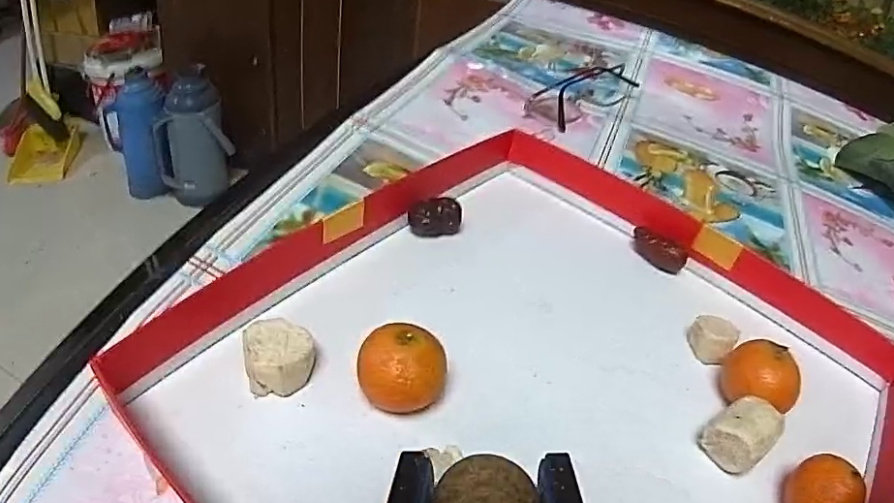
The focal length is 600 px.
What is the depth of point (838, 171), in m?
0.46
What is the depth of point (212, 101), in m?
1.31
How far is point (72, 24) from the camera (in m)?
1.49
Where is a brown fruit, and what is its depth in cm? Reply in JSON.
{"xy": [482, 501], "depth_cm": 10.2}
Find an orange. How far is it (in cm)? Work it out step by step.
Position in the image: (402, 365)
Opposite edges: (356, 368), (447, 368)
Span in the image = 447 - 356 = 91 px
True span ≈ 3.1 cm
Depth = focal length × true span / span in the image = 600 × 3.1 / 91 = 20.4 cm
